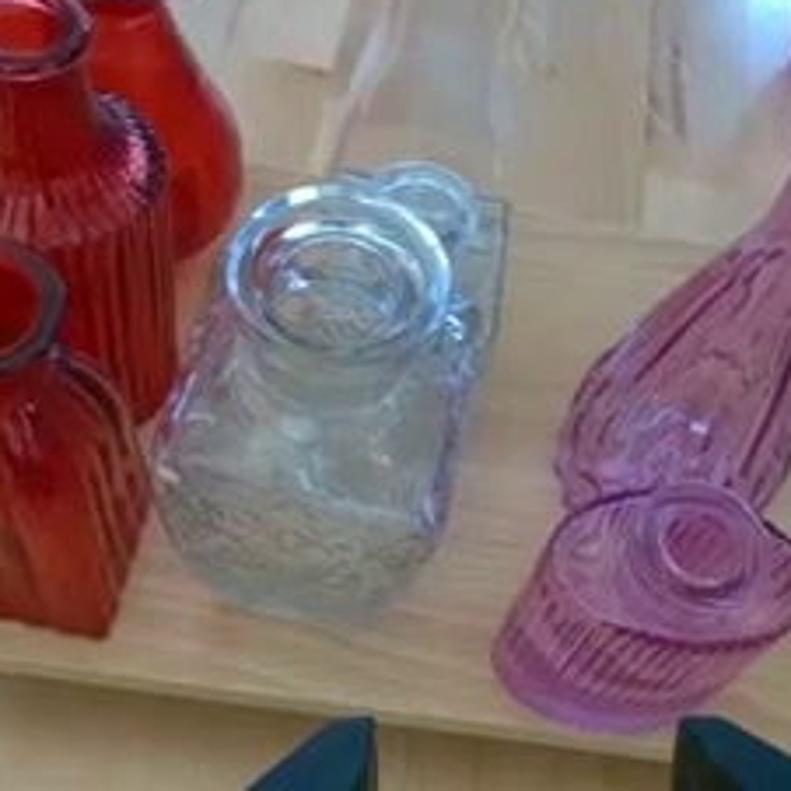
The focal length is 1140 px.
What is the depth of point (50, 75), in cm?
24.1
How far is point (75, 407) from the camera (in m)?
0.265
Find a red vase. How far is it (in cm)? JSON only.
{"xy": [43, 162], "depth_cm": 25.8}
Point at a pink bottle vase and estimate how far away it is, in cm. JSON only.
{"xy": [666, 589], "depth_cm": 27.1}
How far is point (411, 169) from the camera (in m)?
0.298
